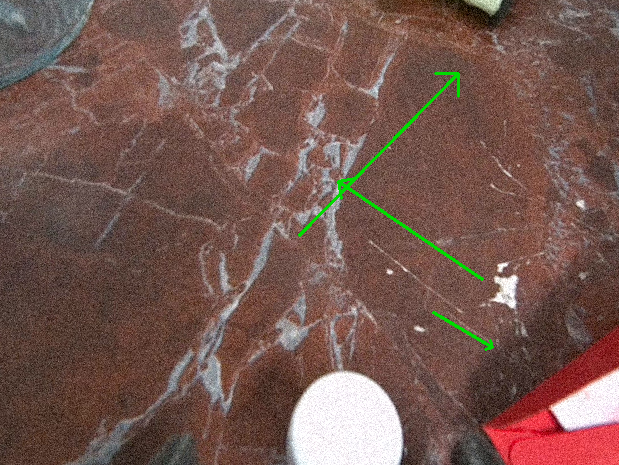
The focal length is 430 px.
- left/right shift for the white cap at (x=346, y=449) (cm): 0.4 to the right
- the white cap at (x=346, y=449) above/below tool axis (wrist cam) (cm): 0.8 up
